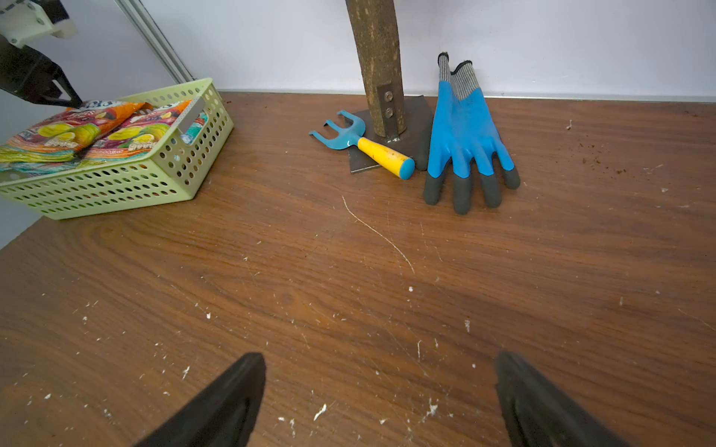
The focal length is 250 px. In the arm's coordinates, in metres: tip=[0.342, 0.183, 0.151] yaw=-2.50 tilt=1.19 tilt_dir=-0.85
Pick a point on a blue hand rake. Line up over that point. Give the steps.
Blue hand rake: pixel (364, 142)
Going straight down, the gripper lands at: (403, 414)
Offset right in the image ≈ -0.028 m
Offset up in the image ≈ 0.300 m
Image right, in the arm's axes = (cos(yaw), sin(yaw)) = (cos(-2.50), sin(-2.50)) = (-0.801, -0.598)
Image up, in the arm's axes = (-sin(yaw), cos(yaw)) = (0.598, -0.801)
Move = offset right × image right + offset up × image up = -0.028 × (-0.801, -0.598) + 0.300 × (0.598, -0.801) = (0.202, -0.224) m
Goal = tip + move = (0.342, 0.183) + (0.202, -0.224) = (0.544, -0.041) m
Distance to move = √(0.202² + (-0.224)²) = 0.302 m
Lined up before moving (within 0.02 m)? 0.302 ≥ 0.02, so no
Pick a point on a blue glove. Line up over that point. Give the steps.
Blue glove: pixel (464, 135)
Going straight down, the gripper lands at: (403, 414)
Offset right in the image ≈ 0.107 m
Offset up in the image ≈ 0.273 m
Image right, in the arm's axes = (cos(yaw), sin(yaw)) = (cos(-2.50), sin(-2.50)) = (-0.801, -0.598)
Image up, in the arm's axes = (-sin(yaw), cos(yaw)) = (0.598, -0.801)
Move = offset right × image right + offset up × image up = 0.107 × (-0.801, -0.598) + 0.273 × (0.598, -0.801) = (0.078, -0.283) m
Goal = tip + move = (0.342, 0.183) + (0.078, -0.283) = (0.420, -0.100) m
Distance to move = √(0.078² + (-0.283)²) = 0.294 m
Lined up before moving (within 0.02 m)? 0.294 ≥ 0.02, so no
